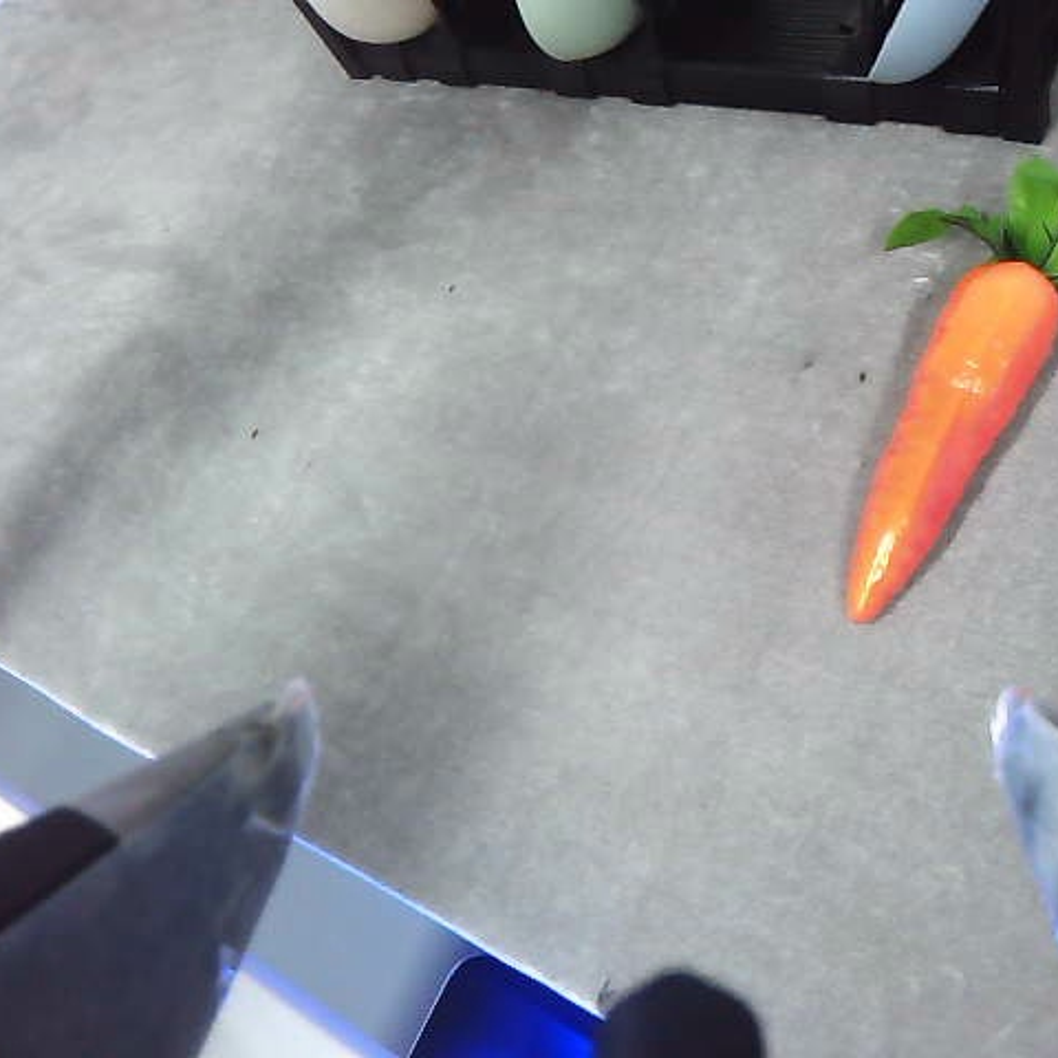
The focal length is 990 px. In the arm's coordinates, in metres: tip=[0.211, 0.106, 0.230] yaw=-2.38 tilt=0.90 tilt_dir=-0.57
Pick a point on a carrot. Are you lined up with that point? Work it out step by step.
Carrot: pixel (955, 430)
Where the gripper would land if it went straight down: (851, 921)
Error right in the image ≈ 0.054 m
Error up in the image ≈ 0.156 m
Image right, in the arm's axes = (cos(yaw), sin(yaw)) = (cos(-2.38), sin(-2.38)) = (-0.724, -0.690)
Image up, in the arm's axes = (-sin(yaw), cos(yaw)) = (0.690, -0.724)
Move = error right × image right + error up × image up = 0.054 × (-0.724, -0.690) + 0.156 × (0.690, -0.724) = (0.069, -0.150) m
Goal = tip + move = (0.211, 0.106) + (0.069, -0.150) = (0.280, -0.044) m
Length of the move = √(0.069² + (-0.150)²) = 0.165 m
Lined up (within 0.02 m)? 0.165 ≥ 0.02, so no
